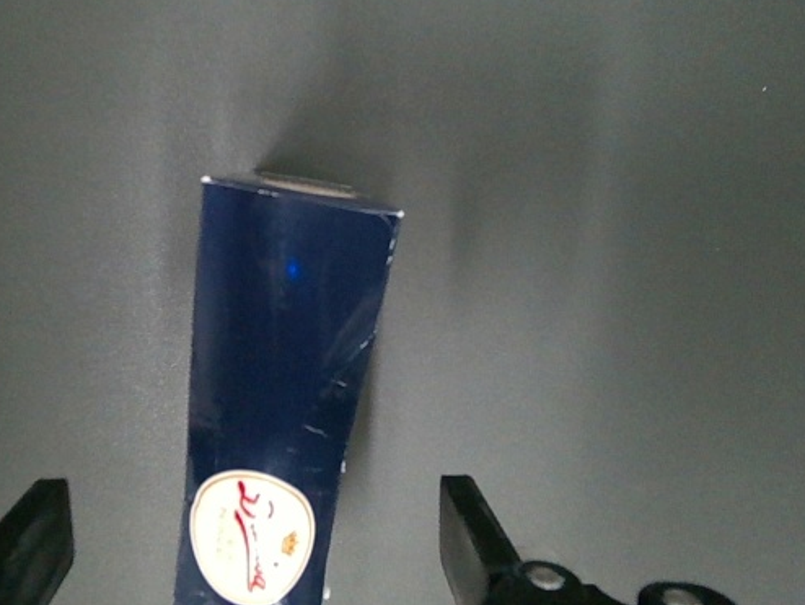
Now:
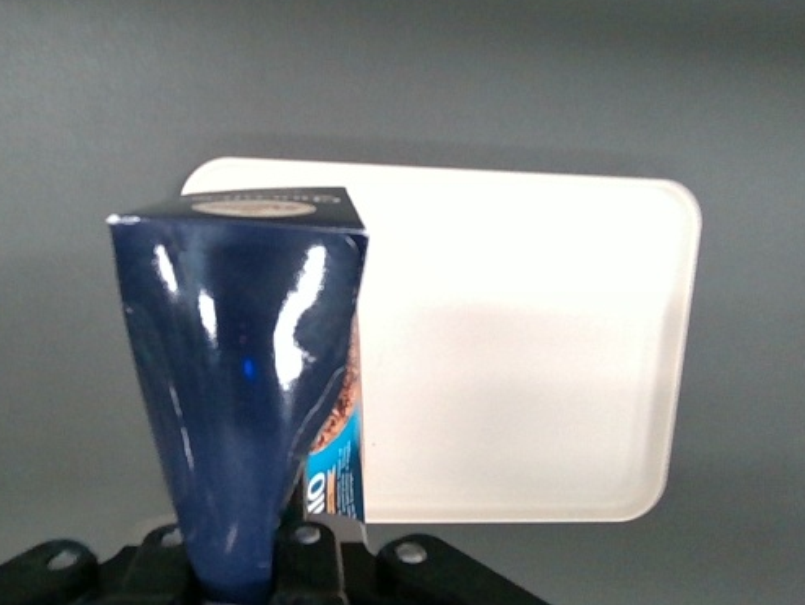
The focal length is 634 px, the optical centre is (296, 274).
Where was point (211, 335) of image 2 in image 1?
moved
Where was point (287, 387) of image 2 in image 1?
moved
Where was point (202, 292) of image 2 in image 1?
moved
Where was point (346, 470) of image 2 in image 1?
moved
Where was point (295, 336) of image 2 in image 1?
moved
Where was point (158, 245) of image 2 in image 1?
moved
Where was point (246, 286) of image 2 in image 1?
moved
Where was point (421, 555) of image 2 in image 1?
on the gripper
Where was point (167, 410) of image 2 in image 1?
on the gripper
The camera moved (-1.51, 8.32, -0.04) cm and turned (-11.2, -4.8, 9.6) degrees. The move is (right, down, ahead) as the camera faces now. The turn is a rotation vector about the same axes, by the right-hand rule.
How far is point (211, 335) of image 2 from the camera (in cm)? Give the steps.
Match in image 1: it moved, so can't triangulate
Depth by eye ≈ 9.7 cm
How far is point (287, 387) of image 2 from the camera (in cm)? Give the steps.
Match in image 1: it moved, so can't triangulate
Depth by eye ≈ 10.0 cm
